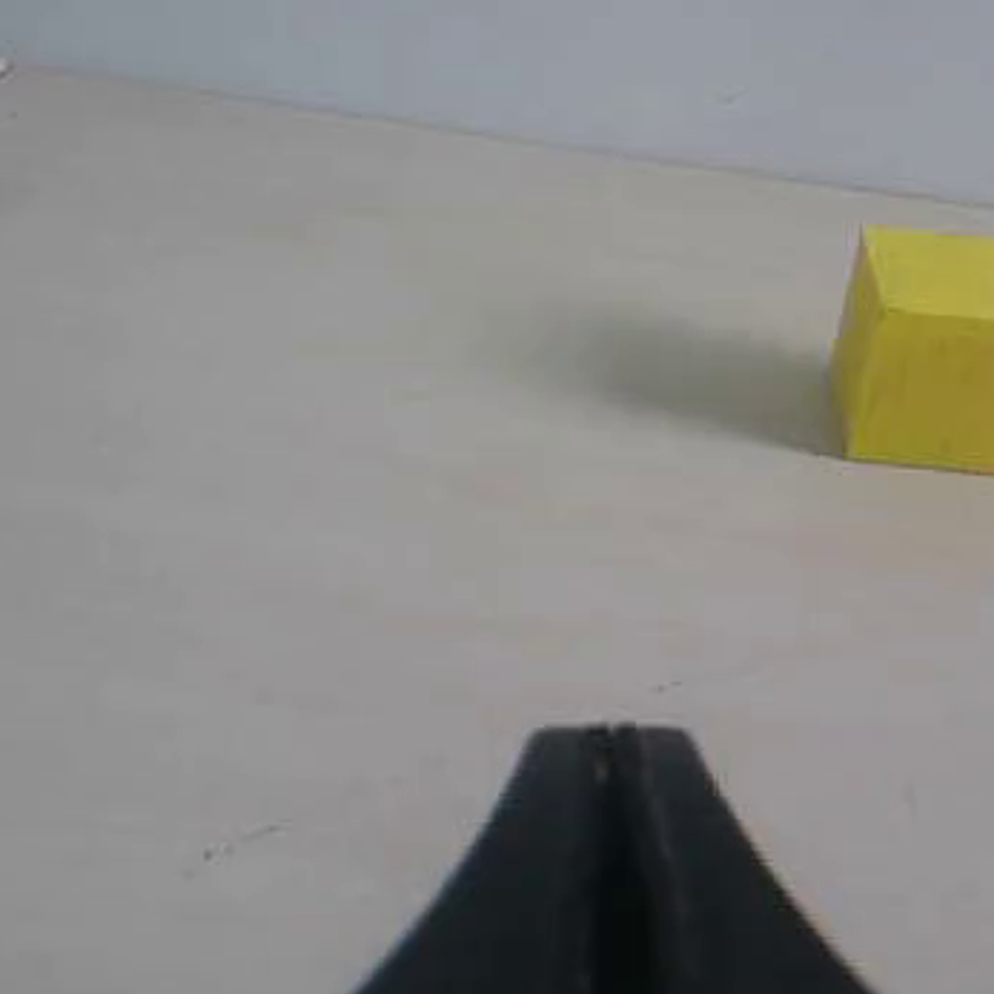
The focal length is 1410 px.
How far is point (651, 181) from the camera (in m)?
0.66
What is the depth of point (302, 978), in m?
0.30
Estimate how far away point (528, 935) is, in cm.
8.3
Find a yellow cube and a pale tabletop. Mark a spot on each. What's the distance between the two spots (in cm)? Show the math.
Yellow cube: pixel (946, 348), depth ≈ 44.9 cm
Pale tabletop: pixel (124, 551), depth ≈ 41.0 cm
Difference in the image plane ≈ 25.5 cm
Depth difference = 44.9 - 41.0 = 3.9 cm
Distance = sqrt(difference in the image plane^2 + depth difference^2) = sqrt(25.5^2 + 3.9^2) = 25.8 cm
